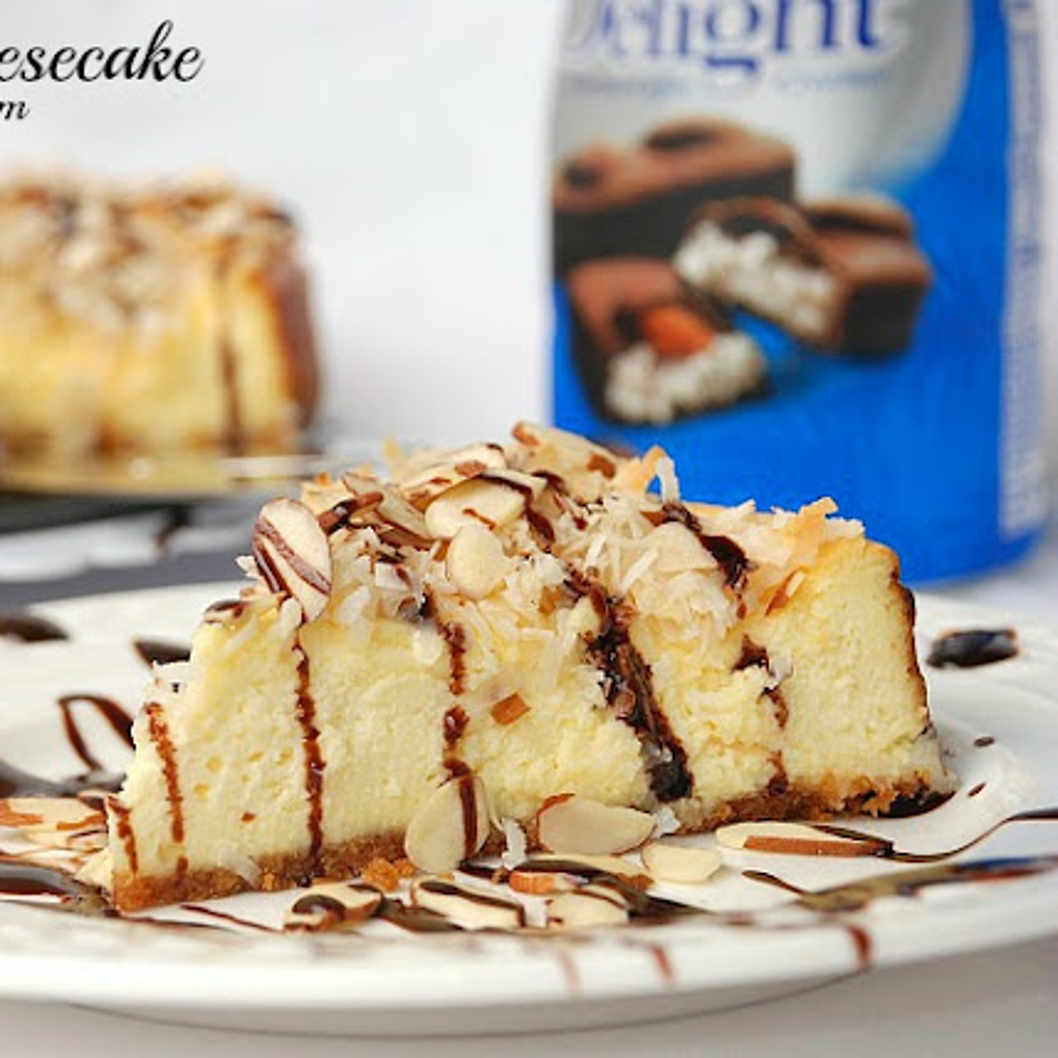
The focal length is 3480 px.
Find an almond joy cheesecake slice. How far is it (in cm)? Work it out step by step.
Position in the image: (517, 671)
Opposite edges: (139, 730), (910, 611)
Size in the image = sqrt((910 - 139)^2 + (730 - 611)^2) = 780 px
True size: about 10.6 cm
Depth = focal length * true size / size in the image = 3480 * 10.6 / 780 = 47.3 cm
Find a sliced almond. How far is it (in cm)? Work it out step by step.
Position in the image: (792, 839)
Opposite edges: (718, 834), (883, 846)
Size in the image = sqrt((883 - 718)^2 + (846 - 834)^2) = 165 px
True size: about 2.2 cm
Depth = focal length * true size / size in the image = 3480 * 2.2 / 165 = 46.4 cm
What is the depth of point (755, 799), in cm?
48.0
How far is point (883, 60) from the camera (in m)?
0.608
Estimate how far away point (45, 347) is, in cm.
70.0
